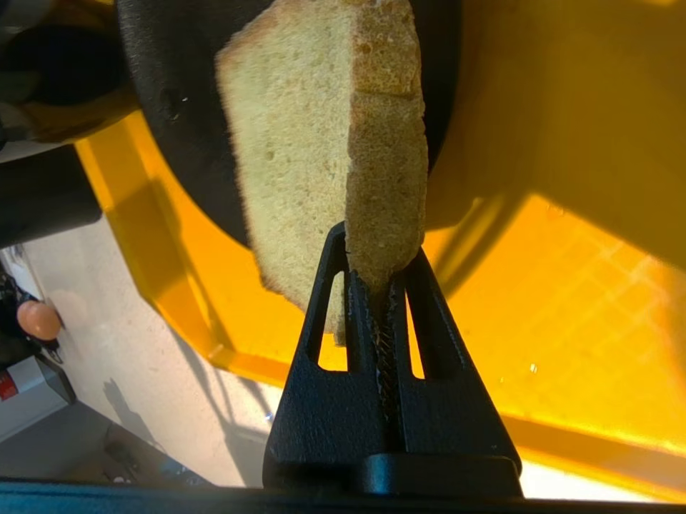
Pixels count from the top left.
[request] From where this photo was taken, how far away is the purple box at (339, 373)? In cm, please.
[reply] No purple box in view, so I can't say.
[request] Given the spot at pixel (634, 195) and the spot at pixel (286, 224), return the one farther from the camera.
[reply] The spot at pixel (286, 224), I'd say.
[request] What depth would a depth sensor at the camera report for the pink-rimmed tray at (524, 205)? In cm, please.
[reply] I can't see the pink-rimmed tray here.
[request] Estimate the camera's range to the yellow tray at (617, 300). In cm, please.
[reply] Close to 14.4 centimeters.
